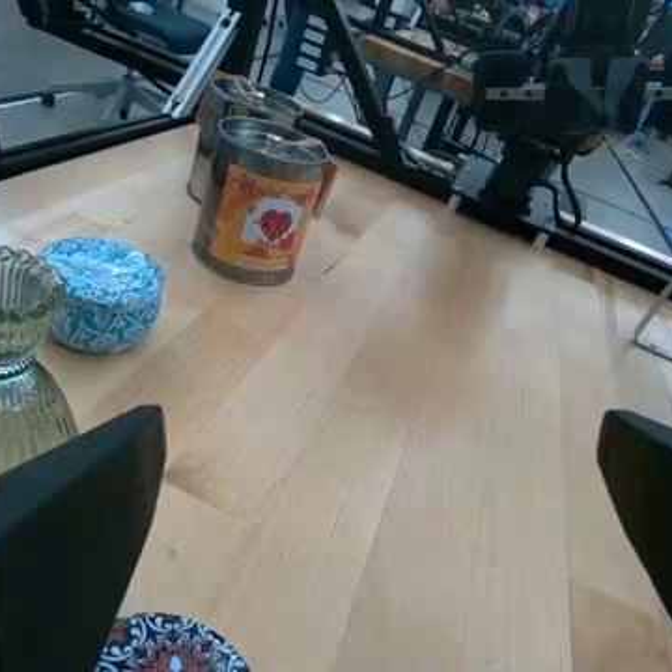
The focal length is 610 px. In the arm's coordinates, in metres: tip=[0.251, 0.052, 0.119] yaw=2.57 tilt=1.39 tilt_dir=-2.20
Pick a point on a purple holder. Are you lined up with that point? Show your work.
Purple holder: pixel (168, 643)
Where the gripper would land, going straight down: below the image
Offset right in the image ≈ -0.027 m
Offset up in the image ≈ 0.011 m
Image right, in the arm's axes = (cos(yaw), sin(yaw)) = (cos(2.57), sin(2.57)) = (-0.841, 0.541)
Image up, in the arm's axes = (-sin(yaw), cos(yaw)) = (-0.541, -0.841)
Move = offset right × image right + offset up × image up = -0.027 × (-0.841, 0.541) + 0.011 × (-0.541, -0.841) = (0.017, -0.024) m
Target = tip + move = (0.251, 0.052) + (0.017, -0.024) = (0.268, 0.028) m
Length of the move = √(0.017² + (-0.024)²) = 0.029 m
Lined up (within 0.02 m)? 0.029 ≥ 0.02, so no
